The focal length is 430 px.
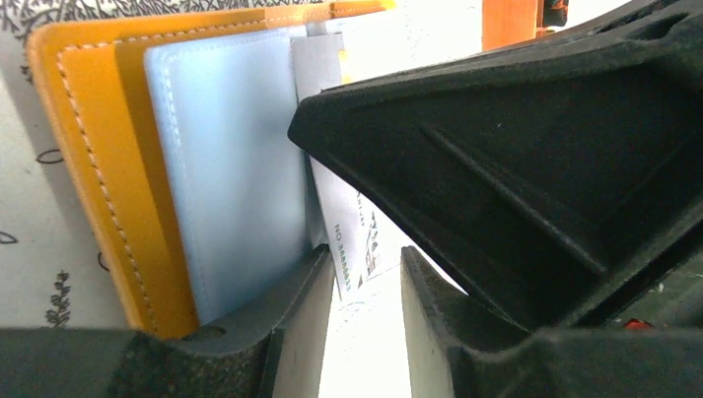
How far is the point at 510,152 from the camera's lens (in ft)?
0.29

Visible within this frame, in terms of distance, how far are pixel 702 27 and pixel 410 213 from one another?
0.211ft

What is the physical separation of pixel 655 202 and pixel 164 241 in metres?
0.09

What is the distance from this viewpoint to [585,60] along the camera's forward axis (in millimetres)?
71

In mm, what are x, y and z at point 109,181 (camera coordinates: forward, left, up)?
(73, 41, 3)

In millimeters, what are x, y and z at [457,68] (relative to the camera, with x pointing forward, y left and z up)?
(89, -23, 28)

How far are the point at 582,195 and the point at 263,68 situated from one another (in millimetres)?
78

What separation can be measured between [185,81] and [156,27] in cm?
1.2

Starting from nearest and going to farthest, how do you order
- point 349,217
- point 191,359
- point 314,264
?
point 191,359
point 314,264
point 349,217

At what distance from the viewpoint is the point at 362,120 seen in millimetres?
97

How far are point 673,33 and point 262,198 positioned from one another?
0.09 meters

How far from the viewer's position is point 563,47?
3.11 inches

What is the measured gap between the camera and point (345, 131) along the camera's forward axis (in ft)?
0.33

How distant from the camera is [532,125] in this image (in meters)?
0.08

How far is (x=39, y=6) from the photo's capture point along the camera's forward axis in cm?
6.9

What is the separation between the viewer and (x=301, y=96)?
0.12 m

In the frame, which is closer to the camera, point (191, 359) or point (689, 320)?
point (191, 359)

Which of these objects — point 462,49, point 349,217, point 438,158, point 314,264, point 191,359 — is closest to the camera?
point 191,359

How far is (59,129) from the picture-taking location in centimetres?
6.6

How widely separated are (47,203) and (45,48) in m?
0.03

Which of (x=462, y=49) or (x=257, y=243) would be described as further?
(x=462, y=49)

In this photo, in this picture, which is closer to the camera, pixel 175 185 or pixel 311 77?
pixel 175 185

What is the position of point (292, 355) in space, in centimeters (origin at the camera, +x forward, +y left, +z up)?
(8.8, 1.2, -3.2)
